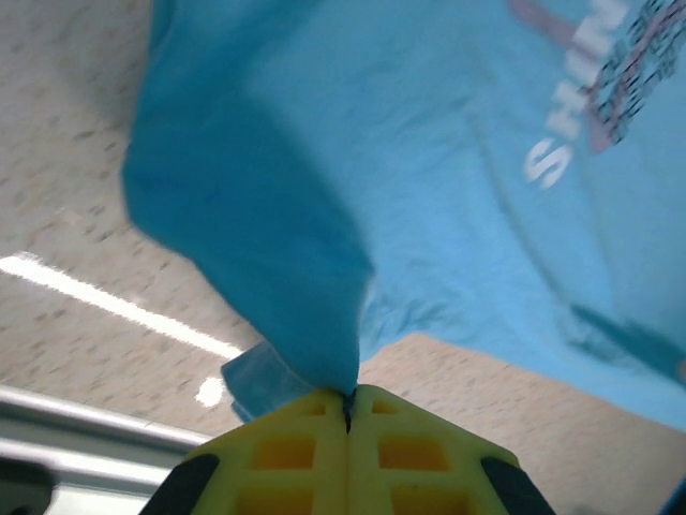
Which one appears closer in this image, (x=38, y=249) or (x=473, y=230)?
(x=38, y=249)

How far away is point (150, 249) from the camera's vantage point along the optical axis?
6.91 inches

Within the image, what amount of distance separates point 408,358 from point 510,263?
9.0cm

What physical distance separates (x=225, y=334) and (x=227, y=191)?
0.07 meters

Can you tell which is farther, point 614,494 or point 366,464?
point 614,494

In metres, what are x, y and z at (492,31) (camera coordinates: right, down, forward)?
(0.076, -0.115, 0.211)

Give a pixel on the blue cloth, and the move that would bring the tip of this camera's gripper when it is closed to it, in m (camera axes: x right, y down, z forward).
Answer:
(322, 193), offset (-0.011, -0.065, 0.108)

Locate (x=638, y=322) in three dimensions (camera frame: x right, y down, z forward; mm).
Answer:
(266, 59, 371)

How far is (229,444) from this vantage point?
65 mm

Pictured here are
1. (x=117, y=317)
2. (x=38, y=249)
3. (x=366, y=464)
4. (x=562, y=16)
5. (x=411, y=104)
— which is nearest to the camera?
(x=366, y=464)

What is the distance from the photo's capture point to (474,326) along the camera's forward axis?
0.28m

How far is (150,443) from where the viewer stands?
20.5 cm

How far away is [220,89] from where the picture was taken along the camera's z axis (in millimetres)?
167

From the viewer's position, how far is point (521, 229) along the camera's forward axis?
0.26 meters

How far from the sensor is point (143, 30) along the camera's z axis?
15.0cm

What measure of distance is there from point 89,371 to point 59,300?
0.117 ft

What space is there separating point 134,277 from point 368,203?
0.372 ft

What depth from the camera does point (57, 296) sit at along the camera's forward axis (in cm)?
16.6
